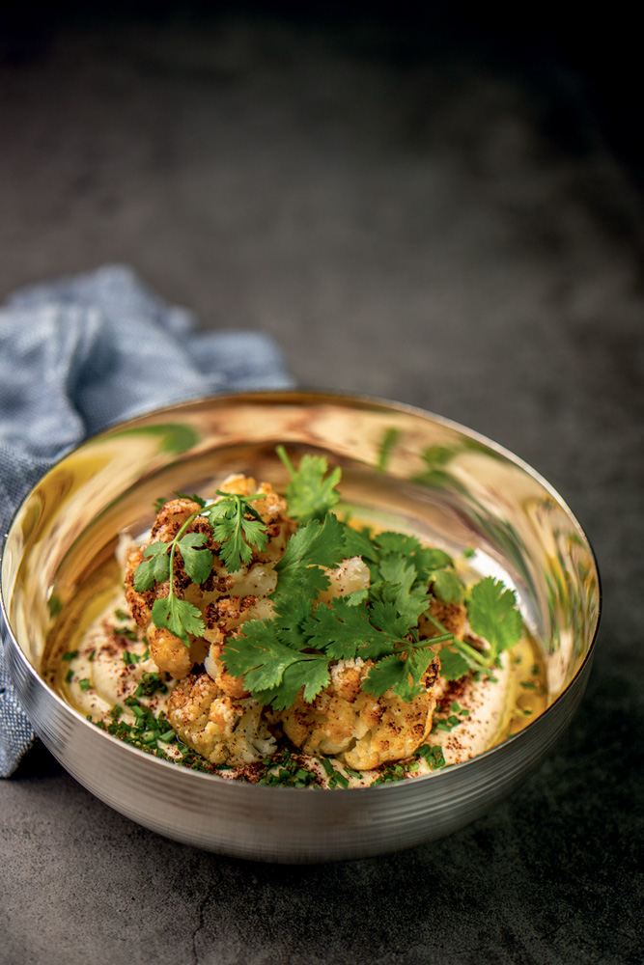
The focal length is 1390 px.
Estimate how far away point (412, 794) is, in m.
0.352
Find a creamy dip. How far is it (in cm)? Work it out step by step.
Pixel: (450, 737)
Edge pixels: (56, 679), (523, 726)
Span in pixels = sqrt((523 - 56)^2 + (726 - 679)^2) = 469 px
Real span ≈ 14.1 cm
Depth = focal length * real span / span in pixels = 1390 * 14.1 / 469 = 41.8 cm
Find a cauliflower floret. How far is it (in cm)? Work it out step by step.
Pixel: (215, 582)
Edge pixels: (152, 655), (271, 487)
Span in pixels = sqrt((271 - 152)^2 + (655 - 487)^2) = 206 px
Real span ≈ 5.9 cm
Depth = focal length * real span / span in pixels = 1390 * 5.9 / 206 = 39.8 cm
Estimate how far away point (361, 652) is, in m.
0.386
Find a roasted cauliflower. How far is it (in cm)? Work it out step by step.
Pixel: (361, 720)
Edge pixels: (282, 726), (433, 712)
Span in pixels = sqrt((433 - 282)^2 + (726 - 712)^2) = 152 px
Real span ≈ 4.2 cm
Depth = focal length * real span / span in pixels = 1390 * 4.2 / 152 = 38.4 cm
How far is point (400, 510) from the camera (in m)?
0.497
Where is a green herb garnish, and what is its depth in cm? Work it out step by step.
Pixel: (200, 557)
Edge pixels: (152, 615), (256, 493)
Span in pixels = sqrt((256 - 152)^2 + (615 - 493)^2) = 160 px
Real span ≈ 4.5 cm
Depth = focal length * real span / span in pixels = 1390 * 4.5 / 160 = 39.1 cm
